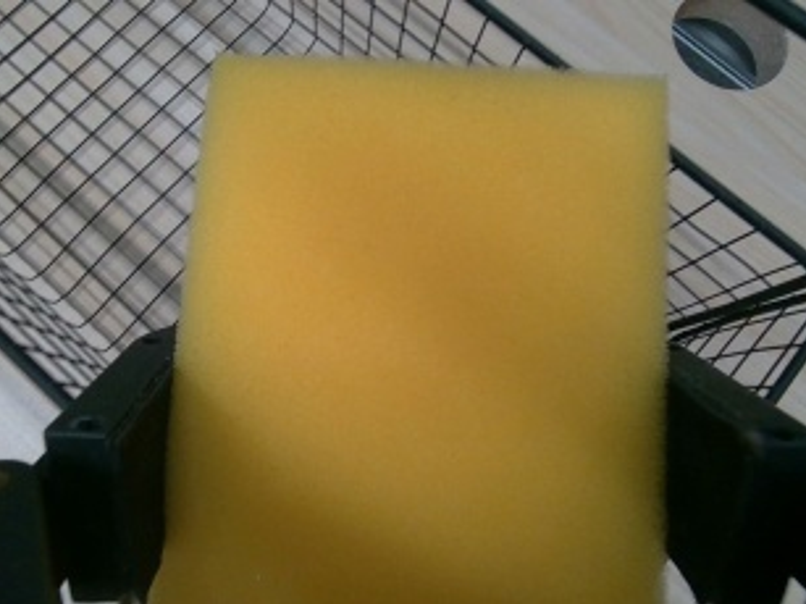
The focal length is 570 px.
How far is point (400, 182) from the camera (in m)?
0.08
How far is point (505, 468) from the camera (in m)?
0.07
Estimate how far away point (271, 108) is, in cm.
7.7
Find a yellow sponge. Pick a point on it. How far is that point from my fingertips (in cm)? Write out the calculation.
Where the fingertips would meet: pixel (388, 348), depth: about 11.2 cm
Yellow sponge: pixel (416, 489), depth: about 7.4 cm
Forward = object depth - fingertip depth = 7.4 - 11.2 = -3.8 cm
Right of the fingertips: about 0.1 cm
Down from the fingertips: about 1.6 cm
Straight-line distance = sqrt(forward^2 + right^2 + down^2) = sqrt((-3.8)^2 + 0.1^2 + 1.6^2) = 4.1 cm
